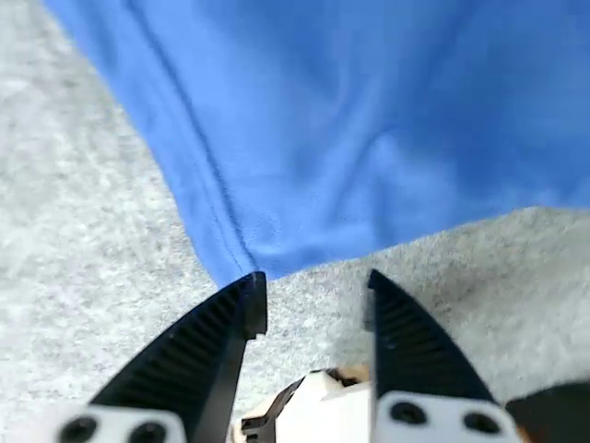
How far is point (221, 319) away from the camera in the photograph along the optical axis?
0.106 m

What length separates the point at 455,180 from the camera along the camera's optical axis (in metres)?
0.168

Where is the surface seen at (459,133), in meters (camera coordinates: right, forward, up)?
(0.066, 0.159, 0.031)

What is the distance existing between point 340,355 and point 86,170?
6.22 inches

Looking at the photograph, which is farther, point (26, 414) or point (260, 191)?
point (26, 414)

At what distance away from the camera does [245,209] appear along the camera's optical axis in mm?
174

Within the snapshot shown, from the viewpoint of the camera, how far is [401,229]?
0.600 feet

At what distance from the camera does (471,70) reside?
0.151 metres

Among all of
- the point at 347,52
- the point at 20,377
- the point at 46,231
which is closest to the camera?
the point at 347,52

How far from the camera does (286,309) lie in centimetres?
20.8

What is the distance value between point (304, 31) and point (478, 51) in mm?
62

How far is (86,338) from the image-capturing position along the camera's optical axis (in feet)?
0.686

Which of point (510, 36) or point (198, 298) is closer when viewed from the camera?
point (510, 36)

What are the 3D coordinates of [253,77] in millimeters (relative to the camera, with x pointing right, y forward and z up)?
(-11, 146, 48)

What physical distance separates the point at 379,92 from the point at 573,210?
4.34 inches

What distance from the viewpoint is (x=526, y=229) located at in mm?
192

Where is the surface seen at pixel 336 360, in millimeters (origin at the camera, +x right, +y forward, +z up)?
(29, 232, -80)

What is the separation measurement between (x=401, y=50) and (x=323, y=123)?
1.42 inches

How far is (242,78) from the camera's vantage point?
0.146m

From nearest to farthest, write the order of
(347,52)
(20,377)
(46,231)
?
(347,52) → (46,231) → (20,377)

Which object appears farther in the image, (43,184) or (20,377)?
(20,377)

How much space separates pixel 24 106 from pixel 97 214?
0.155 feet

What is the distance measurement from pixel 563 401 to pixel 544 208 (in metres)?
0.138
